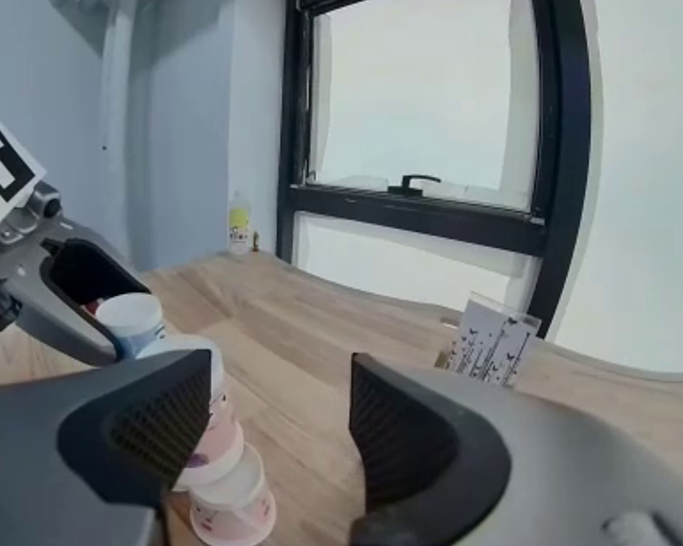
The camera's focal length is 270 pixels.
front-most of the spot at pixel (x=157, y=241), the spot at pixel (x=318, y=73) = spot at pixel (x=318, y=73)
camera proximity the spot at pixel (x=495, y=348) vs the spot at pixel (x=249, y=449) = spot at pixel (x=249, y=449)
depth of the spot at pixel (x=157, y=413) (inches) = 2
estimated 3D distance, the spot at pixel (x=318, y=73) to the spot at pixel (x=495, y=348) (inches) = 41
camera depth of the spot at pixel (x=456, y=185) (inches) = 31
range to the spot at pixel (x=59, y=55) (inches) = 24
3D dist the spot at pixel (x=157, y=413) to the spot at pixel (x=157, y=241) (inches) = 57
